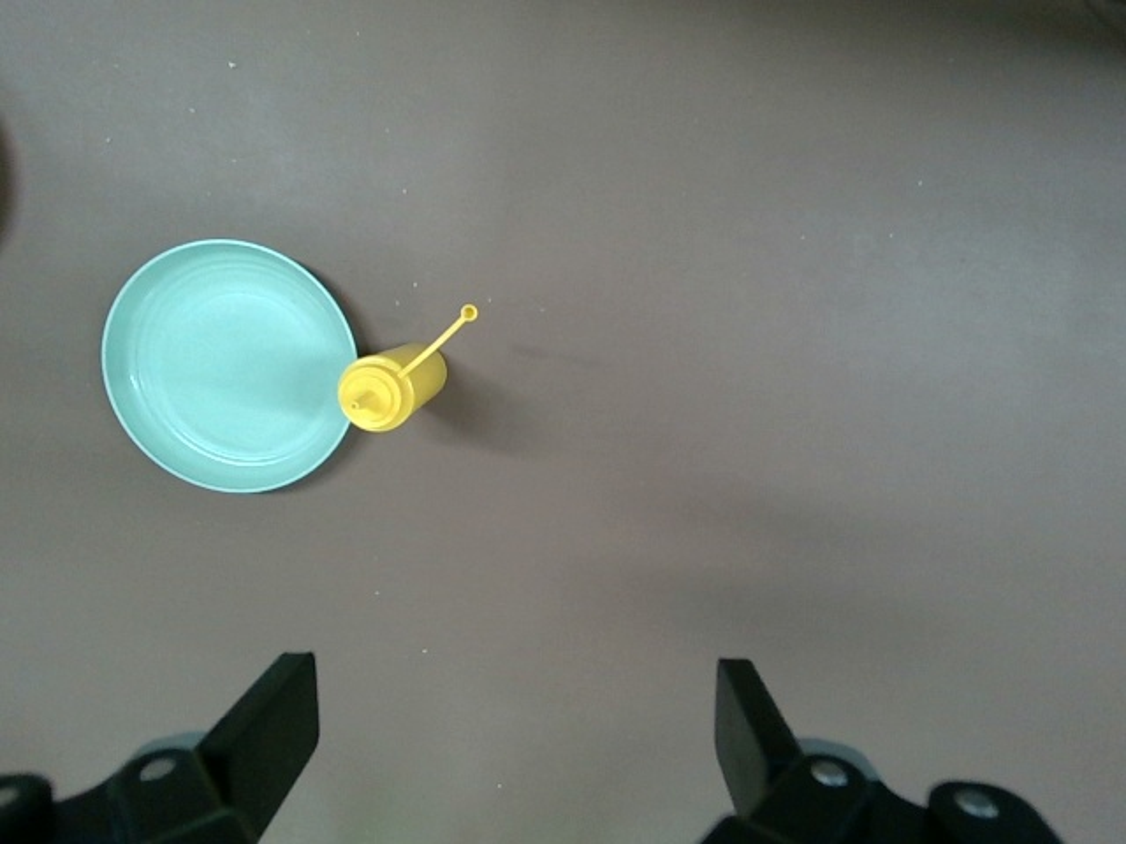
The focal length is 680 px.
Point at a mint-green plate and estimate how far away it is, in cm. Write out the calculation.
Location: (229, 347)
Opposite edges: (214, 488), (239, 242)
Size in the image = sqrt((239 - 214)**2 + (488 - 242)**2) = 247 px
Physical size ~ 19.6 cm
Depth = focal length * physical size / size in the image = 680 * 19.6 / 247 = 54.0 cm
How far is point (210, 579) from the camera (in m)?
0.585
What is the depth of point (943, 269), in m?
0.552
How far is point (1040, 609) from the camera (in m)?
0.607
